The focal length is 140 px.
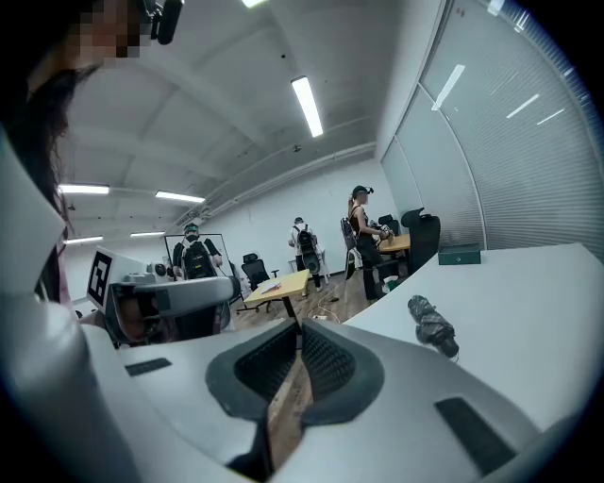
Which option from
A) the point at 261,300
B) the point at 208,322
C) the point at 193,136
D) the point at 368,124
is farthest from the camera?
the point at 368,124

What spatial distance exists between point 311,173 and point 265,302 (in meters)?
3.240

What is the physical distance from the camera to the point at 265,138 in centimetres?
276.8

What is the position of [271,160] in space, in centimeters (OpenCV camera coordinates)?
(-83.1, -222.1, 339.0)

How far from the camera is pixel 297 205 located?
11.711 feet

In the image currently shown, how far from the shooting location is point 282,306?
2.548 meters

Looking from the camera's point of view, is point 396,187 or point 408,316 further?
point 396,187

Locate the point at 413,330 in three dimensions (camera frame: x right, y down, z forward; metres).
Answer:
(0.335, 0.259, 0.327)

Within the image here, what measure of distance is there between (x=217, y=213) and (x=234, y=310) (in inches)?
124.95

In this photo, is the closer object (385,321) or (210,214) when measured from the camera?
(385,321)

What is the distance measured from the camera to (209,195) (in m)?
3.098

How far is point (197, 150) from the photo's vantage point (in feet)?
7.584

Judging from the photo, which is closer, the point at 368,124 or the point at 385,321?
the point at 385,321

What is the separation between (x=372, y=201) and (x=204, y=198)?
396.8 centimetres

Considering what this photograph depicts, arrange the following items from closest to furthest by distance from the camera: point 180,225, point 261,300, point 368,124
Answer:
point 261,300, point 368,124, point 180,225

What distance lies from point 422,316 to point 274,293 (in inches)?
43.77

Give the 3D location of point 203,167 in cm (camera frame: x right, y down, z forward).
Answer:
(-245.6, -192.0, 284.4)

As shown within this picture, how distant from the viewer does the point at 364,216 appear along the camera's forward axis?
1680mm

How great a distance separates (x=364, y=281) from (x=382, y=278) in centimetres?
32.1

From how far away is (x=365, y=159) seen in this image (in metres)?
3.016

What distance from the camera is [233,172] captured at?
3497mm

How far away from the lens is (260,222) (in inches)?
153.18

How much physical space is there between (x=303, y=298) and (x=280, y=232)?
1.847 meters
